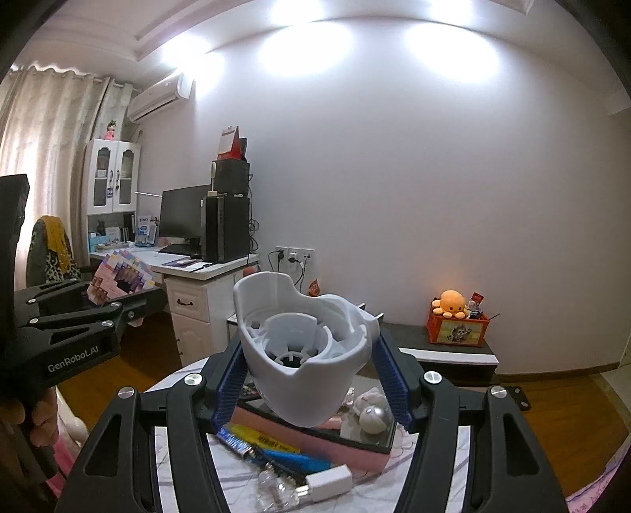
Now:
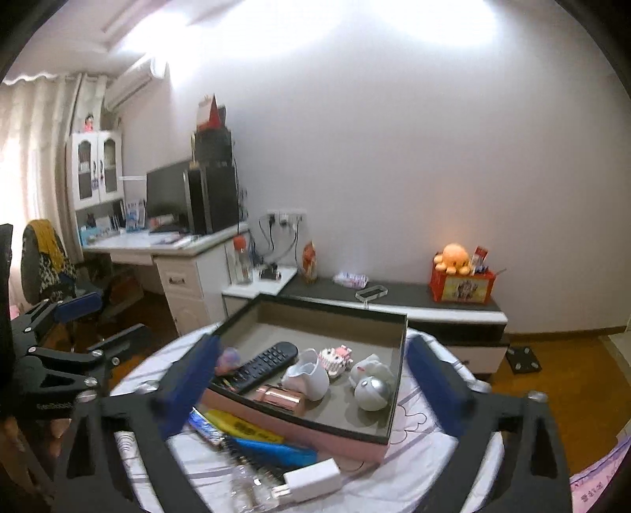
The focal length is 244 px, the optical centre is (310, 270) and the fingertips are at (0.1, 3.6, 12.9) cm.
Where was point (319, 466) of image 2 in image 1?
[333, 470]
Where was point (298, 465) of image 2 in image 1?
[316, 470]
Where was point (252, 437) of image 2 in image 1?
[275, 448]
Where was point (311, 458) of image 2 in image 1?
[326, 464]
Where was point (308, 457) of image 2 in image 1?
[324, 464]
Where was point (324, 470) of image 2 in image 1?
[338, 473]
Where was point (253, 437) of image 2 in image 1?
[275, 448]
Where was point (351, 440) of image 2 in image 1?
[358, 450]
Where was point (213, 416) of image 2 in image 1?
[239, 430]
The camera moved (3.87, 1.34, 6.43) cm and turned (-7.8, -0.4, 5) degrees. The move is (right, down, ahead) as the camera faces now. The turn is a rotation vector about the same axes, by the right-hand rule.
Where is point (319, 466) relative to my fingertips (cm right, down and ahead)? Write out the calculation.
In image 1: (333, 470)
Lens distortion: too large to triangulate
Depth by eye ≈ 17.0 cm
Right of the camera ≈ 0.8 cm
Down from the camera ≈ 18.1 cm
From the fingertips = (right, down, depth) − fingertips = (0.8, 18.1, 17.0) − (0.1, 3.6, 12.9) = (0.7, 14.5, 4.1) cm
Would the fingertips close on that exact spot? no
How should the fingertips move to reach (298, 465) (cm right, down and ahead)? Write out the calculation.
In image 1: (316, 470)
Lens distortion: too large to triangulate
Depth by eye ≈ 18.9 cm
Right of the camera ≈ -1.2 cm
Down from the camera ≈ 19.9 cm
From the fingertips = (right, down, depth) − fingertips = (-1.2, 19.9, 18.9) − (0.1, 3.6, 12.9) = (-1.3, 16.3, 6.0) cm
Would the fingertips close on that exact spot? no
